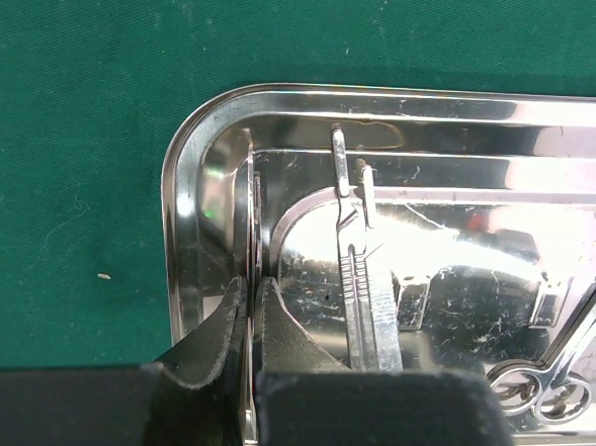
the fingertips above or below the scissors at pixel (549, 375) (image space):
Above
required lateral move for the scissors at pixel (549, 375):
Right
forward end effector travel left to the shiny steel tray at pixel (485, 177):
2.3 cm
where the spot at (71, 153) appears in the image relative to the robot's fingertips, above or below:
Above
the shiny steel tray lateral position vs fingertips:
8.2 cm right
